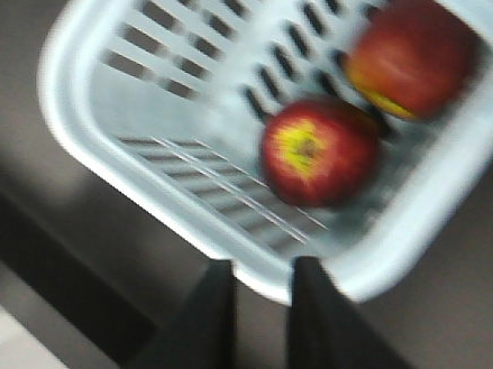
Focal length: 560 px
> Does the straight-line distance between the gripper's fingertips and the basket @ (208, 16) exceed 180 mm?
Yes.
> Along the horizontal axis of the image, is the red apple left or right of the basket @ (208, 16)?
Right.
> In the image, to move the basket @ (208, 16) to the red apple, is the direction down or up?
Down.
